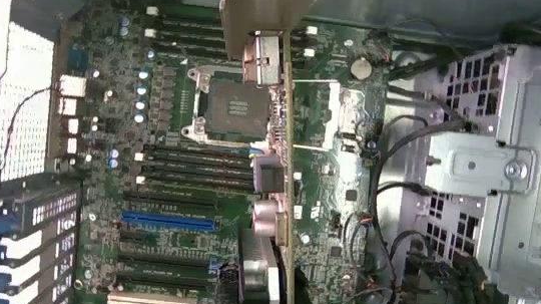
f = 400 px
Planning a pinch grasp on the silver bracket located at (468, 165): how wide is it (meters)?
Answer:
0.048 meters
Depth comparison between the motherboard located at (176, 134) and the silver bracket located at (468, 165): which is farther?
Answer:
the motherboard
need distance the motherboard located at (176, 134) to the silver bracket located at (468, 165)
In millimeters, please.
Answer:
254 millimeters
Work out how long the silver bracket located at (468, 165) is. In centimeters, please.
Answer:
8.6 centimeters
